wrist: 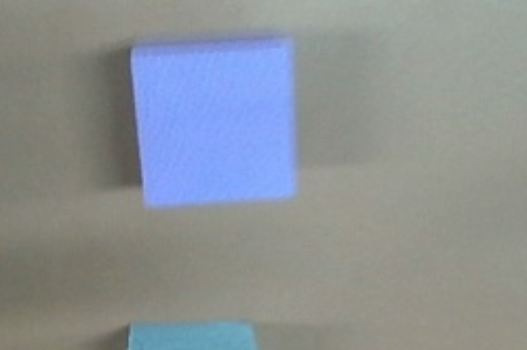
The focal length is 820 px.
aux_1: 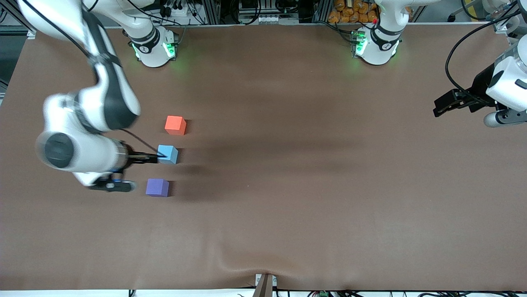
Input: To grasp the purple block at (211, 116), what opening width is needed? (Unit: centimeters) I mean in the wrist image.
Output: 6.0
